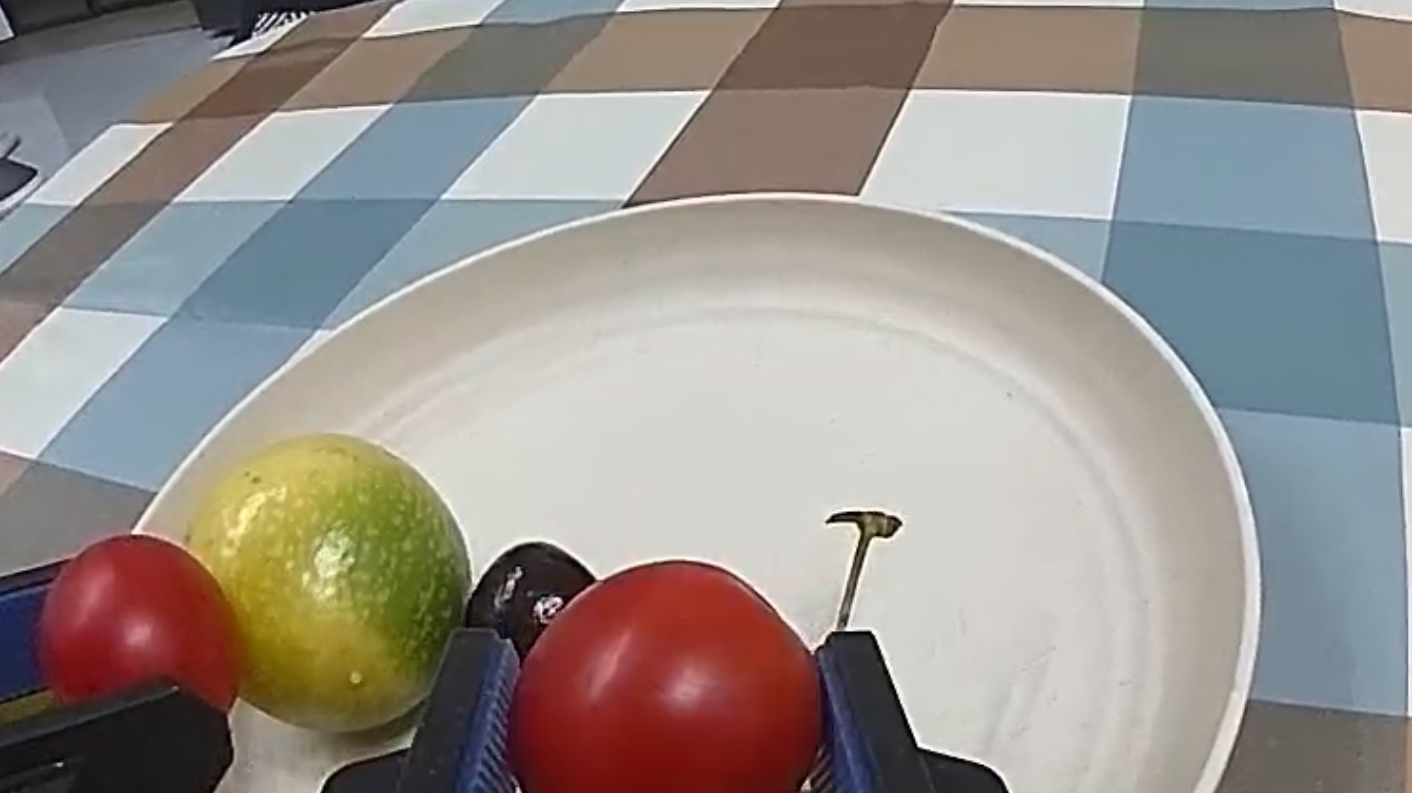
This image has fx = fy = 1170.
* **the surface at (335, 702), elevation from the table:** 0.03m
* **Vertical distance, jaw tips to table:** 0.05m
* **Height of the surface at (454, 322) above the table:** 0.02m
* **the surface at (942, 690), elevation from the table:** 0.00m
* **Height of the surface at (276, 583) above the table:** 0.04m
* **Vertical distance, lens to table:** 0.15m
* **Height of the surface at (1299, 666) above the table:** 0.00m
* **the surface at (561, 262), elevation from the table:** 0.02m
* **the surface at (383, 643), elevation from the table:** 0.03m
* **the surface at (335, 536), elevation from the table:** 0.04m
